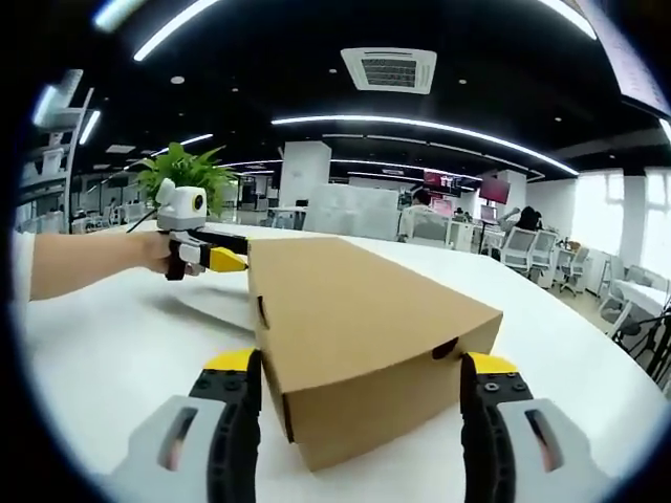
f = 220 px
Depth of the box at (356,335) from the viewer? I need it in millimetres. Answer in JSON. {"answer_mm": 105}
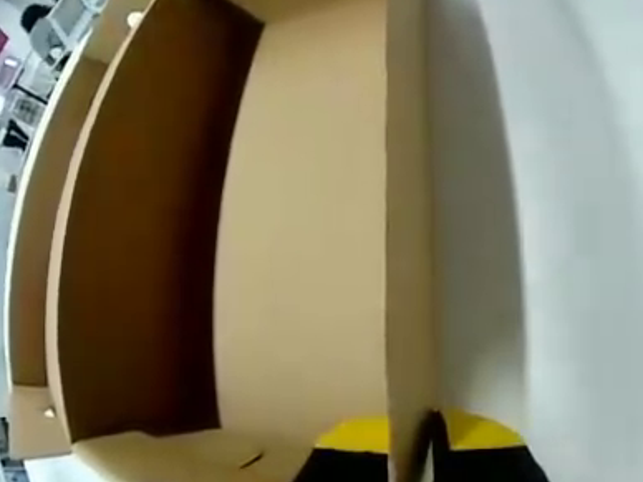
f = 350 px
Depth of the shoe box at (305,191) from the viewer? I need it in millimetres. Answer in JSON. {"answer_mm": 185}
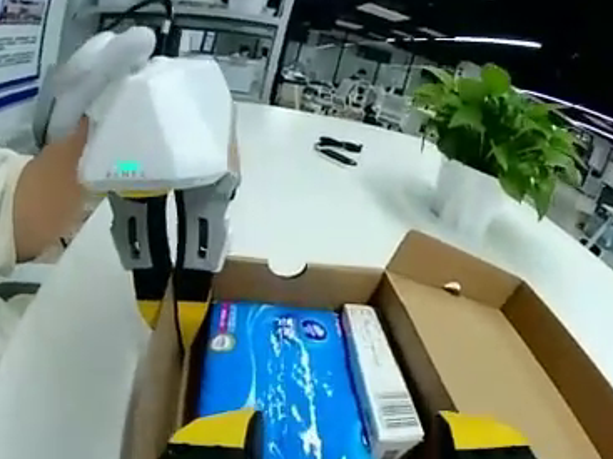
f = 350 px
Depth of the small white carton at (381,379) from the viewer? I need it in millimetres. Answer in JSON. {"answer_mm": 199}
